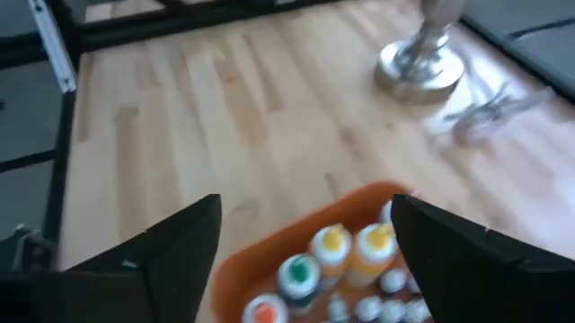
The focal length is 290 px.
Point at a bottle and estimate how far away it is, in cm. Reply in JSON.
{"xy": [374, 241], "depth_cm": 22.4}
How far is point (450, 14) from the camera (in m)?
0.38
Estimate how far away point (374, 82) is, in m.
0.48
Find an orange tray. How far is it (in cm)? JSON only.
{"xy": [246, 278], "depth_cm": 27.7}
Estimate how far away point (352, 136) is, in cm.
41.7
